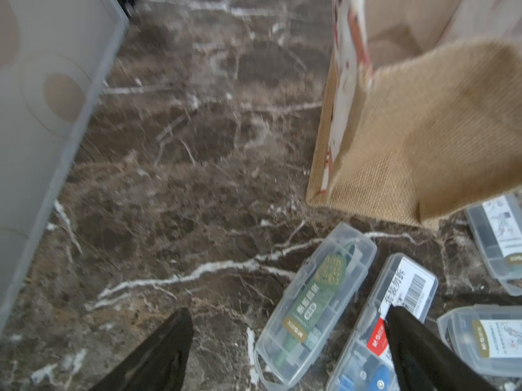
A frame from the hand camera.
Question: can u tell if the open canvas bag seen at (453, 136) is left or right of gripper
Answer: right

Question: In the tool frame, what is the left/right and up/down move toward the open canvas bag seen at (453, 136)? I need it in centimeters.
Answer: 10.2 cm to the right; 5.8 cm up

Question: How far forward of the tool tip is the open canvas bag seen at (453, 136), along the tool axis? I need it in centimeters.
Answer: 7.4 cm

